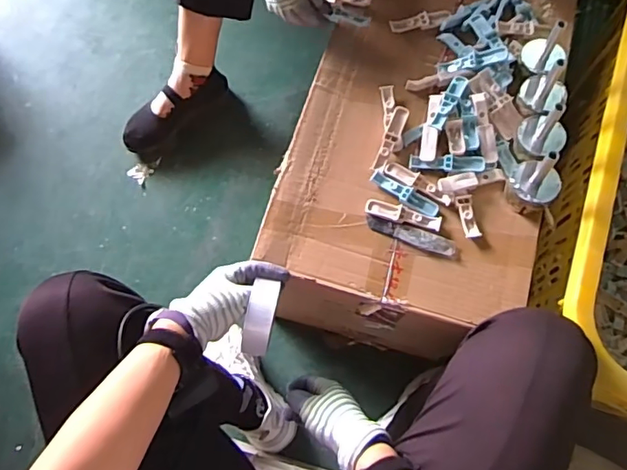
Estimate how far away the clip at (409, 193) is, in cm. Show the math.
Edge pixels: (371, 175), (438, 213)
Real size parallel to the image plane ≈ 10.3 cm
Apparent size = √((438 − 371)² + (213 − 175)²) = 77 px
Focal length ≈ 520 px
Depth = focal length × real size ÷ apparent size = 520 × 10.3 ÷ 77 = 69.6 cm
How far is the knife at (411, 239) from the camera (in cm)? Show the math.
Edge pixels: (365, 218), (457, 252)
Real size parallel to the image plane ≈ 12.8 cm
Apparent size = √((457 − 365)² + (252 − 218)²) = 98 px
Depth = focal length × real size ÷ apparent size = 520 × 12.8 ÷ 98 = 67.9 cm
